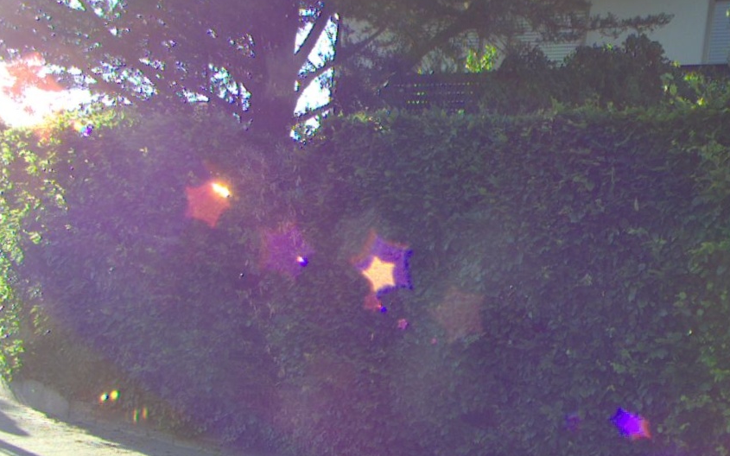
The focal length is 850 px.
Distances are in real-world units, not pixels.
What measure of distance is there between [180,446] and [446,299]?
10.5 feet

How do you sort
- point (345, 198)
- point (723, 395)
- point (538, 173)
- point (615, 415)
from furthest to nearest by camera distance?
1. point (345, 198)
2. point (538, 173)
3. point (615, 415)
4. point (723, 395)

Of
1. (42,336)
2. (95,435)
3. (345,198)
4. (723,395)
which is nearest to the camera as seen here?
(723,395)

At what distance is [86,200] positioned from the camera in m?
8.29

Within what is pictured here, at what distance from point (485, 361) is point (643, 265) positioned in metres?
1.32

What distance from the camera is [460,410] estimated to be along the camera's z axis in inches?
242

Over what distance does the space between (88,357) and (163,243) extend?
1590 mm

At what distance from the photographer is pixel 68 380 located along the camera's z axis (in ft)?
29.2

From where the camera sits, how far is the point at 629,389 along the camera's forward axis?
5.36 m

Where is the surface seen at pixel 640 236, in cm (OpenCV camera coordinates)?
(173, 4, 526)

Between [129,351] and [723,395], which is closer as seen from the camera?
[723,395]

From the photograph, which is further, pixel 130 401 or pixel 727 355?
pixel 130 401

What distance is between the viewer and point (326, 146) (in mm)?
6966

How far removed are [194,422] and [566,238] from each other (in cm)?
392

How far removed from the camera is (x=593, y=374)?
5.46 meters

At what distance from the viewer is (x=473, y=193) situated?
20.0 ft

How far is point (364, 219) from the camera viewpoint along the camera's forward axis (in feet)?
21.7

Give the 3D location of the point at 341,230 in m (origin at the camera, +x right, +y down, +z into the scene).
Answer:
(-0.17, 0.02, 6.72)

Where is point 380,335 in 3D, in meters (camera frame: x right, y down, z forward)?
(0.12, 0.78, 6.45)

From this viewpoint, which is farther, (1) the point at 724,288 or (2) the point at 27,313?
(2) the point at 27,313

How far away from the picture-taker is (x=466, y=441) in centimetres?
610

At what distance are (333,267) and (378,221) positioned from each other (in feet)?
1.83

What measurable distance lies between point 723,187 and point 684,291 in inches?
25.7
